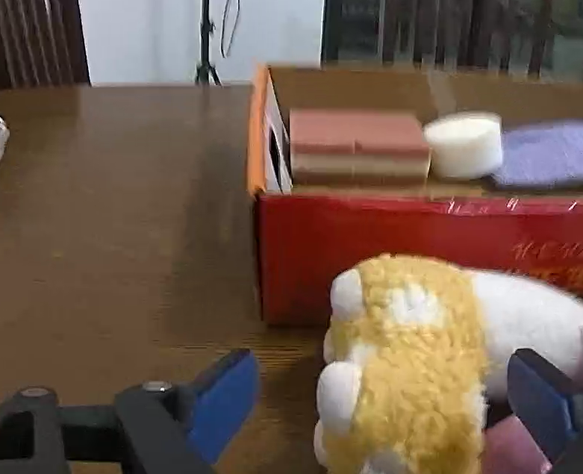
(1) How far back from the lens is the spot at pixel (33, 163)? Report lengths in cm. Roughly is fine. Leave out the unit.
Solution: 42
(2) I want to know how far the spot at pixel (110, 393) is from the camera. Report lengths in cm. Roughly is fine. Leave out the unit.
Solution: 22
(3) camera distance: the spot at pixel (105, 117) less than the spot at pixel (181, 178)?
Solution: No
